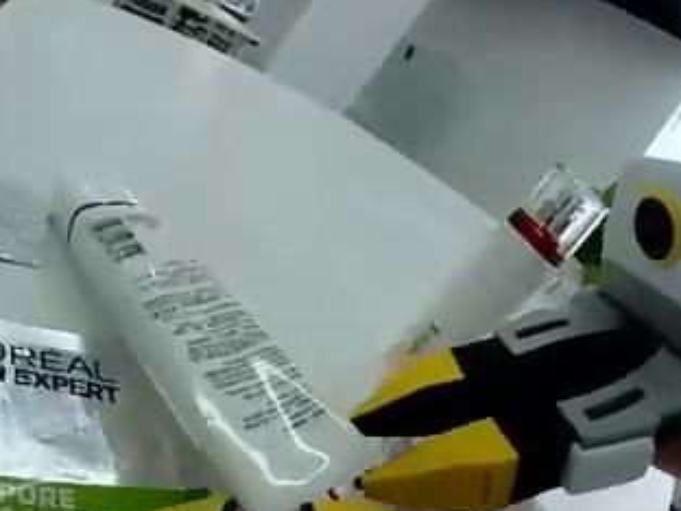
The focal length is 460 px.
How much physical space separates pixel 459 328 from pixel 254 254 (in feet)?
0.453

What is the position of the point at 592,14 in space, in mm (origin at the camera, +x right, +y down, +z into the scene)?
(1790, -1644, 2494)

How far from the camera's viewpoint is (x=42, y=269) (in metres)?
0.165

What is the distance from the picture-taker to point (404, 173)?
42.06 inches

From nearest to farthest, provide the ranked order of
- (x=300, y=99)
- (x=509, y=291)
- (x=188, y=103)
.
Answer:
(x=509, y=291)
(x=188, y=103)
(x=300, y=99)

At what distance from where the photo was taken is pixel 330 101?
9.544 feet

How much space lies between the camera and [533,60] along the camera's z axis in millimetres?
2754

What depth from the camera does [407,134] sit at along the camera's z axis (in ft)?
10.929

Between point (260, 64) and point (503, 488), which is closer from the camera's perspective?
point (503, 488)

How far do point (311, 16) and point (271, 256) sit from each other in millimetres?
2582

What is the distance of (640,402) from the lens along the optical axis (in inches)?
5.04

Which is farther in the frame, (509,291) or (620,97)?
(620,97)

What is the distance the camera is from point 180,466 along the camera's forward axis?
0.139m

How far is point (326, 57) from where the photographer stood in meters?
2.686

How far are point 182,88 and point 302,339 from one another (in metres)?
0.406

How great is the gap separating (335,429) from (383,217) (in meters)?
0.464

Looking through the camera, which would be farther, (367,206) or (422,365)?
(367,206)

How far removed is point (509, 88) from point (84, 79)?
3016 millimetres

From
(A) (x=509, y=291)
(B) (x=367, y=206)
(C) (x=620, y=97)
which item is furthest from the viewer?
(C) (x=620, y=97)

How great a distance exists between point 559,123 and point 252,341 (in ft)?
9.594

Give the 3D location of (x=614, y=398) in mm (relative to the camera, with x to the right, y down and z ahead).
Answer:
(97, 46, 134)

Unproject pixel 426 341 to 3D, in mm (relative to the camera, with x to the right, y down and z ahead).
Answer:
(55, 53, 281)

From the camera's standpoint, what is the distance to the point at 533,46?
277.4 centimetres
